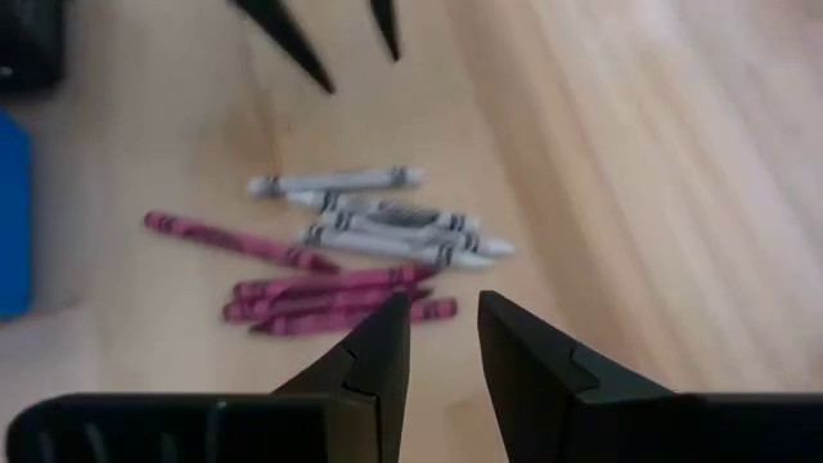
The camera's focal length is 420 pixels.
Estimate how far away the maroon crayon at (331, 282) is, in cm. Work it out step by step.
Physical size: about 9.1 cm
Endpoints: (234, 292), (437, 272)
Apparent size = sqrt((437 - 234)^2 + (292 - 272)^2) = 204 px
Distance from the camera = focal length * physical size / apparent size = 420 * 9.1 / 204 = 18.7 cm
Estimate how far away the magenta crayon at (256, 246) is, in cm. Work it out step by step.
Physical size: about 9.3 cm
Endpoints: (144, 217), (338, 268)
Apparent size = sqrt((338 - 144)^2 + (268 - 217)^2) = 201 px
Distance from the camera = focal length * physical size / apparent size = 420 * 9.3 / 201 = 19.4 cm
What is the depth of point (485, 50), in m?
0.237
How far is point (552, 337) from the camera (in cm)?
7.7
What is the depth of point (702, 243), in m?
0.209
